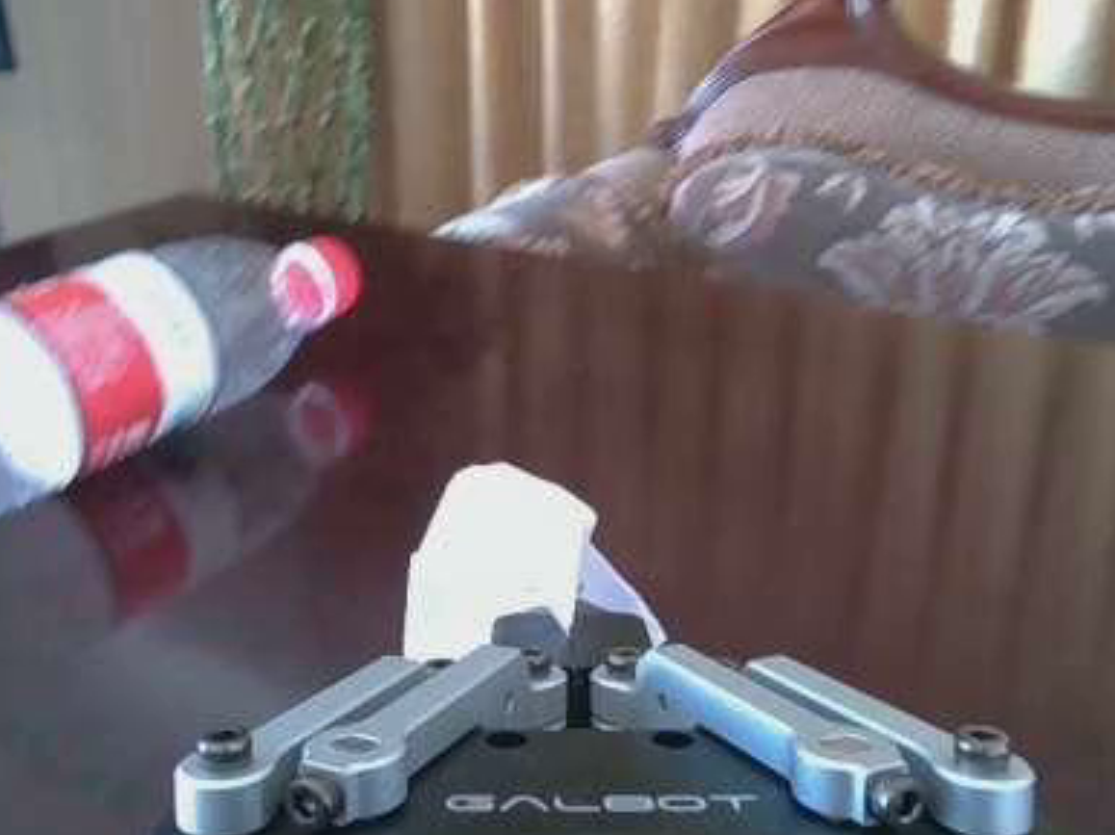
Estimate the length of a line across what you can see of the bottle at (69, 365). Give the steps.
Real size ≈ 6.1 cm
Opposite edges: (35, 284), (111, 462)
Apparent size = √((111 − 35)² + (462 − 284)²) = 194 px
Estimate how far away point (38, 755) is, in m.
0.258
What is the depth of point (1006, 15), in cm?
196.0
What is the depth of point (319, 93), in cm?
210.8
